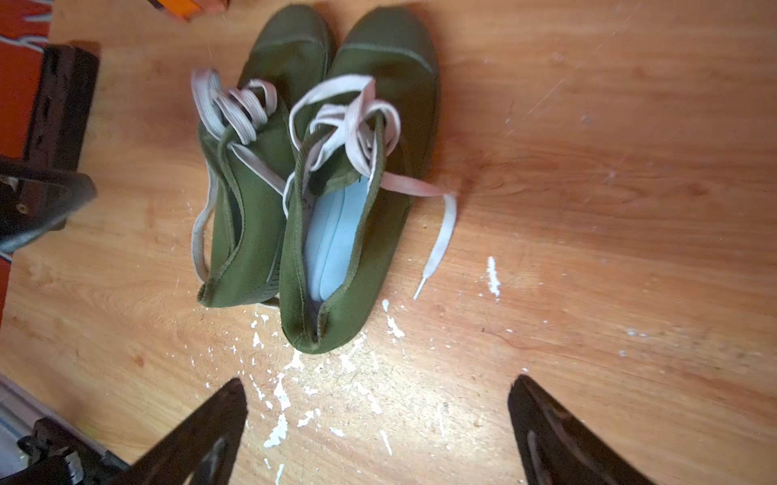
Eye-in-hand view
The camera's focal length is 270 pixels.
Q: What's the distance from the claw tips to the pale blue insole @ column 332, row 239, in inches? Round it. Number only.
A: 5
